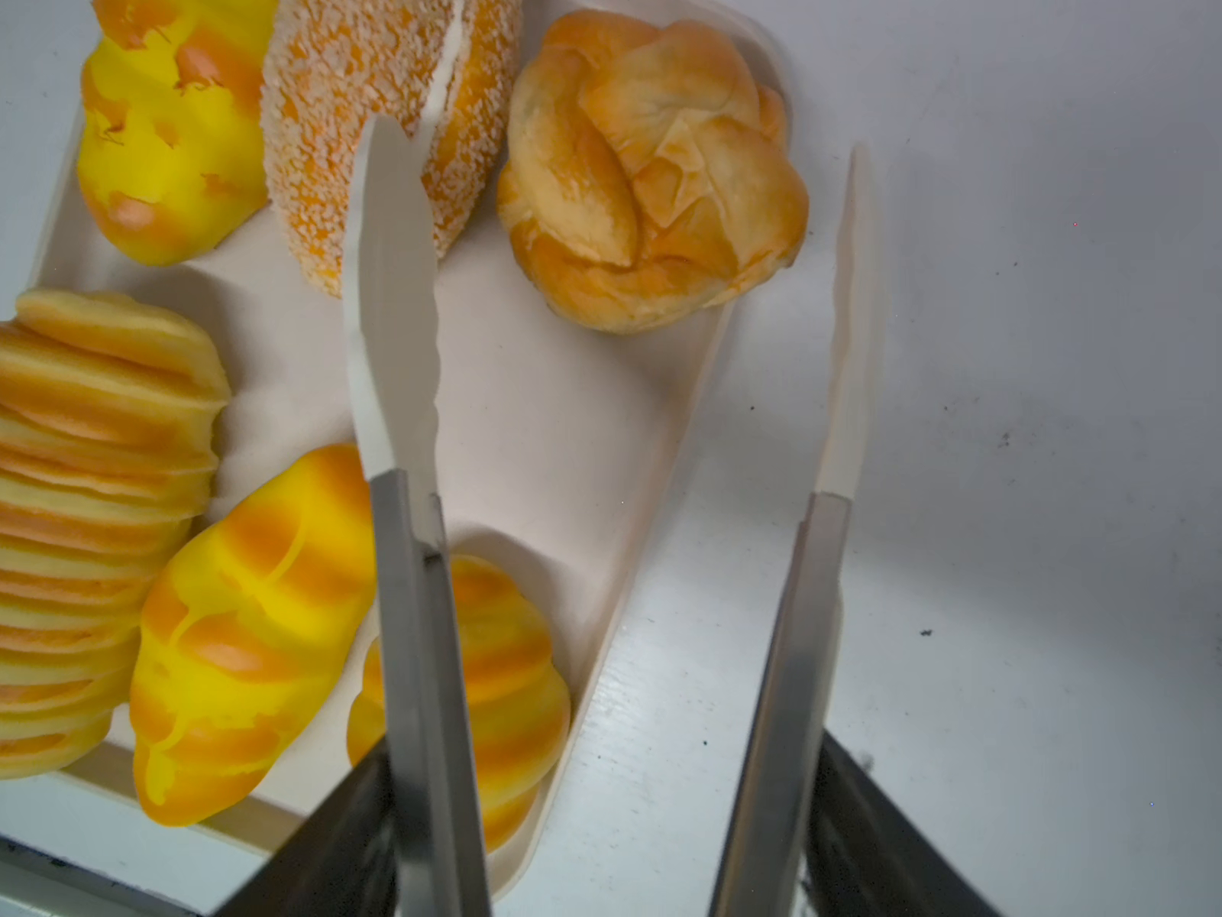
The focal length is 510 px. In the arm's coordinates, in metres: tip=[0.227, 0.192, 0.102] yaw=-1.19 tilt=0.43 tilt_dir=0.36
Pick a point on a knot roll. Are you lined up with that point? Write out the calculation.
Knot roll: pixel (651, 166)
Where the gripper would land: (596, 593)
Offset right in the picture: about 0.015 m
Offset up in the picture: about 0.122 m
Picture right, in the arm's axes = (cos(yaw), sin(yaw)) = (cos(-1.19), sin(-1.19)) = (0.372, -0.928)
Picture up, in the arm's axes = (-sin(yaw), cos(yaw)) = (0.928, 0.372)
Move = offset right * picture right + offset up * picture up = 0.015 * (0.372, -0.928) + 0.122 * (0.928, 0.372) = (0.119, 0.031) m
New position = tip + move = (0.227, 0.192) + (0.119, 0.031) = (0.346, 0.223) m
Length of the move = sqrt(0.119^2 + 0.031^2) = 0.123 m
Lined up (within 0.02 m)? 0.123 >= 0.02, so no
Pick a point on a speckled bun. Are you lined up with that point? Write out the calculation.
Speckled bun: pixel (320, 117)
Where the gripper would land: (596, 593)
Offset right in the picture: about -0.074 m
Offset up in the picture: about 0.131 m
Picture right, in the arm's axes = (cos(yaw), sin(yaw)) = (cos(-1.19), sin(-1.19)) = (0.372, -0.928)
Picture up, in the arm's axes = (-sin(yaw), cos(yaw)) = (0.928, 0.372)
Move = offset right * picture right + offset up * picture up = -0.074 * (0.372, -0.928) + 0.131 * (0.928, 0.372) = (0.094, 0.117) m
New position = tip + move = (0.227, 0.192) + (0.094, 0.117) = (0.321, 0.309) m
Length of the move = sqrt(0.094^2 + 0.117^2) = 0.150 m
Lined up (within 0.02 m)? 0.150 >= 0.02, so no
